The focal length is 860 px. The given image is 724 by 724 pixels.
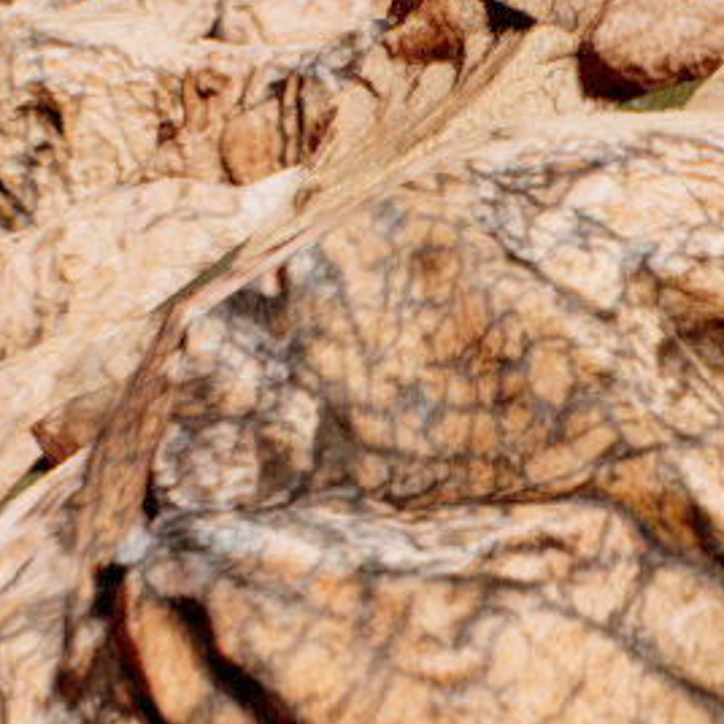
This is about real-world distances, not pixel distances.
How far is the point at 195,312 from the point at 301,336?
2.01ft

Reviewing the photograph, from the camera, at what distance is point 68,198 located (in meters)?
44.6

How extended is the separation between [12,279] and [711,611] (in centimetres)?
1156

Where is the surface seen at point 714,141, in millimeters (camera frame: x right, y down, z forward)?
(1844, -1152, 4232)

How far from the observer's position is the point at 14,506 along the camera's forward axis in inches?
190

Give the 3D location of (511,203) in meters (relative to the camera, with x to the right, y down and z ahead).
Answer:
(0.69, -0.71, 3.77)

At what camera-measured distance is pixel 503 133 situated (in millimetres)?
4610

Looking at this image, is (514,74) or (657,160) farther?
(514,74)

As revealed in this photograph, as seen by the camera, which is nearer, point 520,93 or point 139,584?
point 139,584

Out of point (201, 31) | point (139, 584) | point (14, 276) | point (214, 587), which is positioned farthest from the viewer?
point (201, 31)

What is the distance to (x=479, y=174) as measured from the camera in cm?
392

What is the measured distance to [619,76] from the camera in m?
7.25

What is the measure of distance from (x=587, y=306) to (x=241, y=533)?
5.32ft

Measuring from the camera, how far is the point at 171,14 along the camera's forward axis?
6187cm

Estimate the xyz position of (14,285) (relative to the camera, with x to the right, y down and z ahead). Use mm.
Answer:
(-4514, -1060, 12696)

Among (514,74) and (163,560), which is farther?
(514,74)

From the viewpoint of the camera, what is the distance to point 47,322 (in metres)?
12.1

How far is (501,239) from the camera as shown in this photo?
3.67 meters

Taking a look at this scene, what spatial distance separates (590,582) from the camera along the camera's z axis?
3058 mm

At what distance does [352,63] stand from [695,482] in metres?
27.5

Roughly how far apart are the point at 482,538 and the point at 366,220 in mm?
1528

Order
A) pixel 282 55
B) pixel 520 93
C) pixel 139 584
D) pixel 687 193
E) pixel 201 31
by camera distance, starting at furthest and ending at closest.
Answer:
1. pixel 201 31
2. pixel 282 55
3. pixel 520 93
4. pixel 687 193
5. pixel 139 584

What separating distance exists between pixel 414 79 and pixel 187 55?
40509 mm
